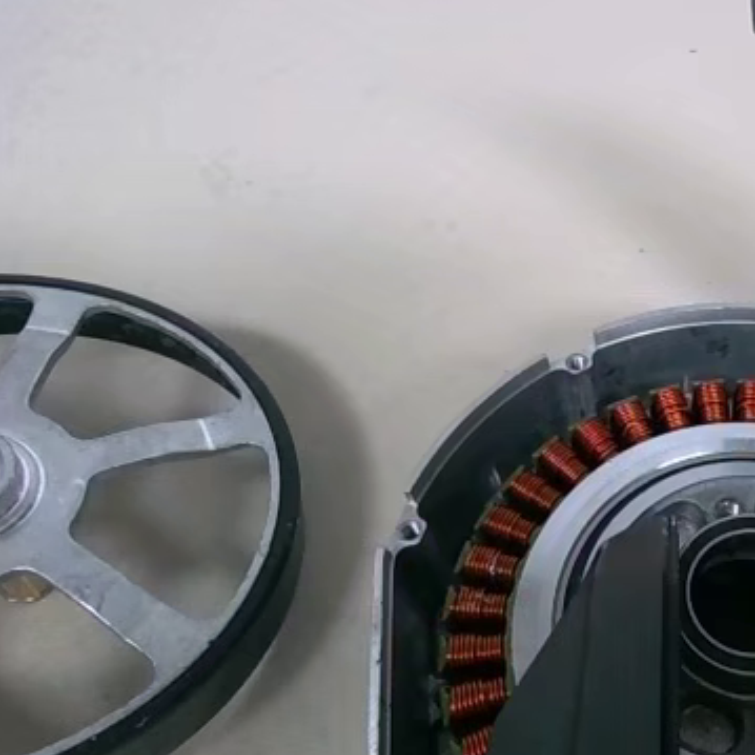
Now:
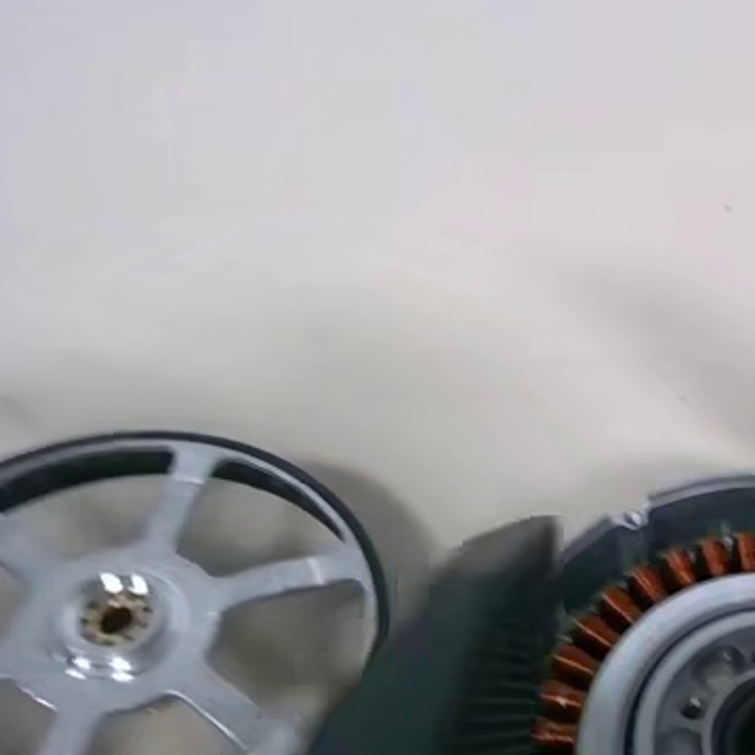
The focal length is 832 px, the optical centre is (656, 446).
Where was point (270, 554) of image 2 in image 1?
[155, 417]
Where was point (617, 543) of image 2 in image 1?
[557, 390]
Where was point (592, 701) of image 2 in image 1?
[525, 569]
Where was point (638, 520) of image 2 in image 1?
[581, 364]
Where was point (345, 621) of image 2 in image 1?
[252, 496]
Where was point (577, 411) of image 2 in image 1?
[518, 259]
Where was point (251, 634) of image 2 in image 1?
[141, 512]
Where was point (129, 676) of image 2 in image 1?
out of view
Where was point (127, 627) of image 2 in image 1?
out of view
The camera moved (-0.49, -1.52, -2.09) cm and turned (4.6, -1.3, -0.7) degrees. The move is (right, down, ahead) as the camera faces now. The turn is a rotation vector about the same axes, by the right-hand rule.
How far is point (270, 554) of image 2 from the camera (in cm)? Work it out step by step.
Match in image 1: (155, 417)
Lens distortion: small
Without the rotation = (155, 417) rotated by (-4.6, 1.3, 0.7) degrees = (180, 478)
Disparity in x = 180 - 270 = -90 px
Pixels from centre = 180 - 656 = -476 px
Depth = (focal length · move right - pixels from centre · move ahead) / disparity = (832 · (-0.49) - (-476) · (-2.09)) / (-90) = (-407.68 - 994.84) / (-90) = -1402.52 / (-90) = 15.6 cm
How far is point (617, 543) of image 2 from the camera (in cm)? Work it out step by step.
Match in image 1: (557, 390)
Lens distortion: small
Without the rotation = (557, 390) rotated by (-4.6, 1.3, 0.7) degrees = (577, 456)
Disparity in y = 456 - 543 = -87 px
Pixels from centre = 456 - 446 = 10 px
Depth = (focal length · move down - pixels from centre · move ahead) / disparity = (832 · (-1.52) - 10 · (-2.09)) / (-87) = (-1264.64 - (-20.9)) / (-87) = -1243.74 / (-87) = 14.3 cm
